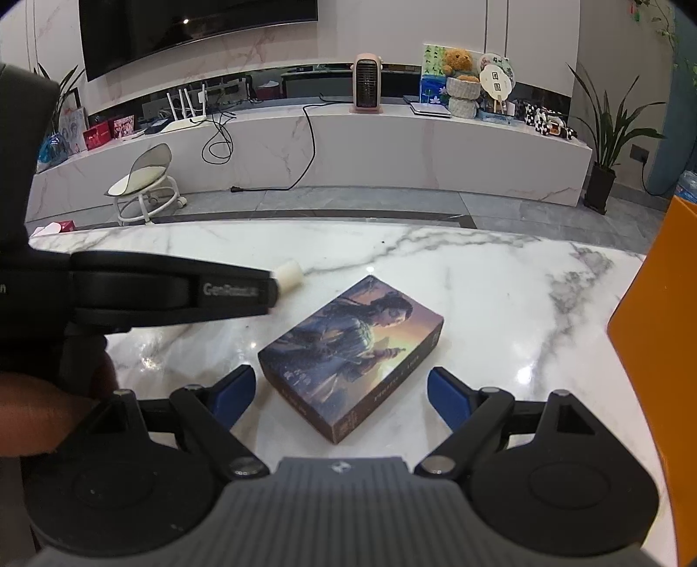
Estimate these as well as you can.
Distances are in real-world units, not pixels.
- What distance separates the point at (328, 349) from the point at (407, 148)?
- ~1.175 m
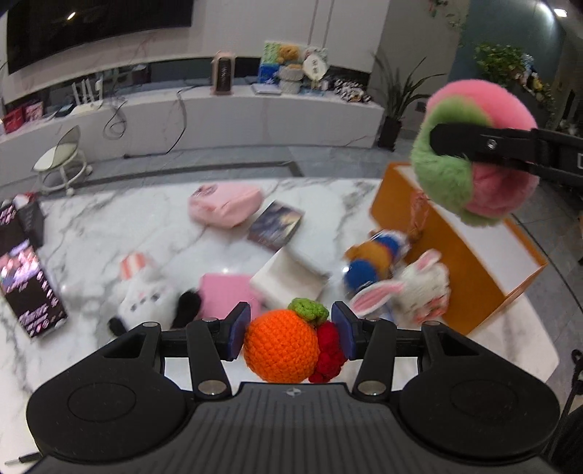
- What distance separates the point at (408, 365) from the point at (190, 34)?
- ~1.705 m
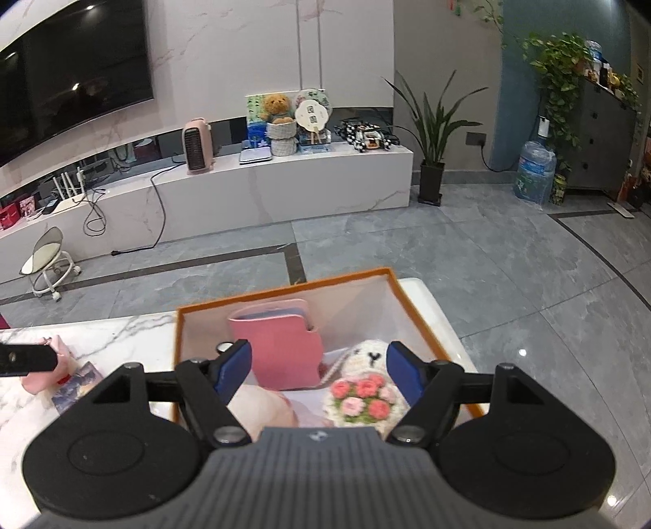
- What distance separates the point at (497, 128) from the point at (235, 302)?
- ~2.073 m
